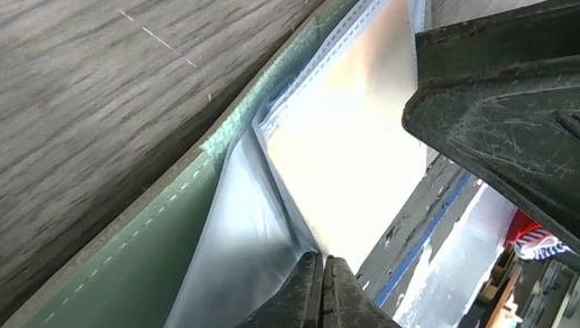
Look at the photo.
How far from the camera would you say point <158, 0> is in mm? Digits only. 80
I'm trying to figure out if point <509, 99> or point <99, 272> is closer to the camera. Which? point <99, 272>
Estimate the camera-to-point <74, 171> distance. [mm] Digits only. 79
